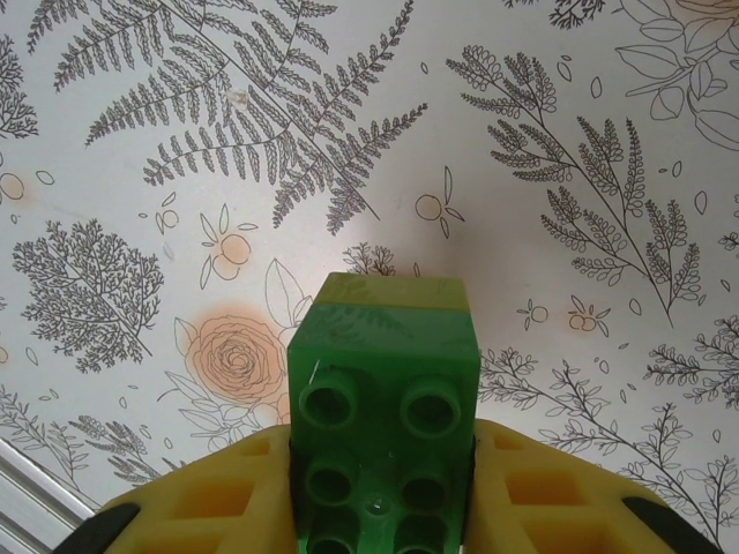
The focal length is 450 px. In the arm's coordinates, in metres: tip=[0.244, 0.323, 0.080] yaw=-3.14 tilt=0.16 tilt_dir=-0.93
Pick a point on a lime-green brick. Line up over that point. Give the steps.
Lime-green brick: at (393, 292)
Spot straight below the gripper: (378, 448)
Offset right in the image ≈ 0.003 m
Offset up in the image ≈ 0.030 m
Image right, in the arm's axes = (cos(yaw), sin(yaw)) = (cos(-3.14), sin(-3.14)) = (-1.000, -0.002)
Image up, in the arm's axes = (-sin(yaw), cos(yaw)) = (0.002, -1.000)
Move = offset right × image right + offset up × image up = 0.003 × (-1.000, -0.002) + 0.030 × (0.002, -1.000) = (-0.003, -0.030) m
Goal = tip + move = (0.244, 0.323) + (-0.003, -0.030) = (0.241, 0.293) m
Length of the move = √((-0.003)² + (-0.030)²) = 0.030 m
Lined up before the move (within 0.02 m)? 0.030 ≥ 0.02, so no
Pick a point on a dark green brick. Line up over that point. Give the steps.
Dark green brick: at (387, 381)
Spot straight below the gripper: (378, 448)
Offset right in the image ≈ 0.003 m
Offset up in the image ≈ 0.023 m
Image right, in the arm's axes = (cos(yaw), sin(yaw)) = (cos(-3.14), sin(-3.14)) = (-1.000, -0.002)
Image up, in the arm's axes = (-sin(yaw), cos(yaw)) = (0.002, -1.000)
Move = offset right × image right + offset up × image up = 0.003 × (-1.000, -0.002) + 0.023 × (0.002, -1.000) = (-0.003, -0.023) m
Goal = tip + move = (0.244, 0.323) + (-0.003, -0.023) = (0.241, 0.300) m
Length of the move = √((-0.003)² + (-0.023)²) = 0.023 m
Lined up before the move (within 0.02 m)? 0.023 ≥ 0.02, so no
